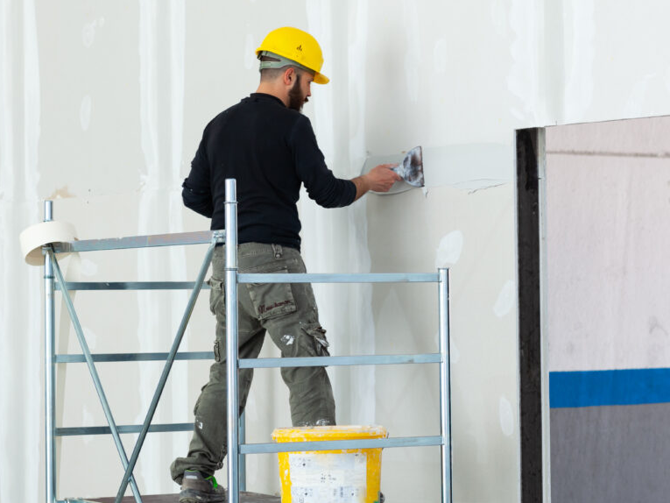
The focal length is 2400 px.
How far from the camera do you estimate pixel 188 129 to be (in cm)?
987

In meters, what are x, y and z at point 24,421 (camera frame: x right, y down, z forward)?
(-1.47, 0.81, 11.42)

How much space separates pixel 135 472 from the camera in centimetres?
1012

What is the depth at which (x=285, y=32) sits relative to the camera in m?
7.96

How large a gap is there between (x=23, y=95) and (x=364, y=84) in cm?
327

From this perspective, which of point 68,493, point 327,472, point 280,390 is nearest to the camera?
point 327,472

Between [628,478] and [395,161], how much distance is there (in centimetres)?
295

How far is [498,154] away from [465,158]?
0.23 meters

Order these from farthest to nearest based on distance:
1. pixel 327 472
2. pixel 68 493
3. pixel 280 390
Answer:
pixel 68 493 > pixel 280 390 > pixel 327 472

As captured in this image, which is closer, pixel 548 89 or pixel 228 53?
pixel 548 89

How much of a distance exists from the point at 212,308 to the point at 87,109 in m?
2.92

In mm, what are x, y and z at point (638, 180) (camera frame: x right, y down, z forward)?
(1380, -321, 10928)

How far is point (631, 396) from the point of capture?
10.9 meters

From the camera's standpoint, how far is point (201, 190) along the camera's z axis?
8268 mm

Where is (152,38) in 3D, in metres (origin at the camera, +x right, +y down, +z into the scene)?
(-0.77, -0.90, 10.16)

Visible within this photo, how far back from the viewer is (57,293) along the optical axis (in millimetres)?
10896

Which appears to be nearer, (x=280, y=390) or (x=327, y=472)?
(x=327, y=472)

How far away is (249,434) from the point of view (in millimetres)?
9351

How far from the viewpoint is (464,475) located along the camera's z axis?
7.93 m

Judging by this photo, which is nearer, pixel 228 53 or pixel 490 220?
pixel 490 220

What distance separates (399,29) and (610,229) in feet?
8.70

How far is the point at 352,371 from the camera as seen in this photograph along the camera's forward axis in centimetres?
874

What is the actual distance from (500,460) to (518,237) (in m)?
0.72
